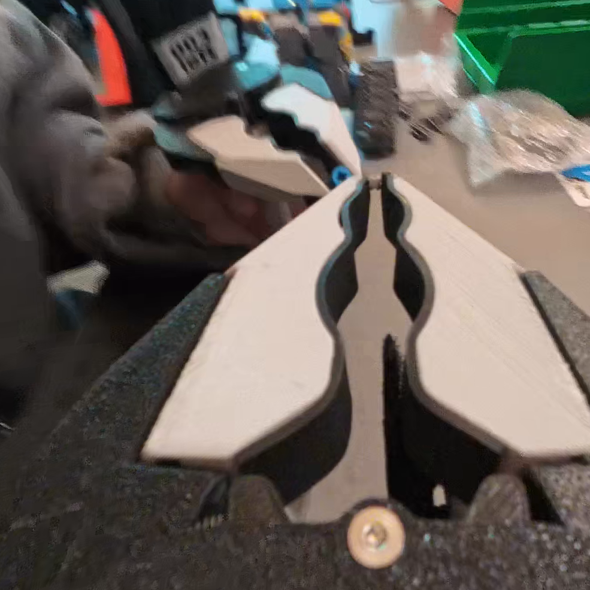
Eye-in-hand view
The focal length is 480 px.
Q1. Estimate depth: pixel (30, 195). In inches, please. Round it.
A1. 14 in.

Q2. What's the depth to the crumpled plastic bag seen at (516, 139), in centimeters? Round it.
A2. 39 cm.

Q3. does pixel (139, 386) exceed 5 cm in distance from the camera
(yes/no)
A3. Yes.

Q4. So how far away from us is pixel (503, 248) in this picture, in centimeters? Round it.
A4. 35 cm.

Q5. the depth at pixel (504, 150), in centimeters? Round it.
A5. 39 cm.

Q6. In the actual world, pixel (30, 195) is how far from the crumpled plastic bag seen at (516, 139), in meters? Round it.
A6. 0.38 m.

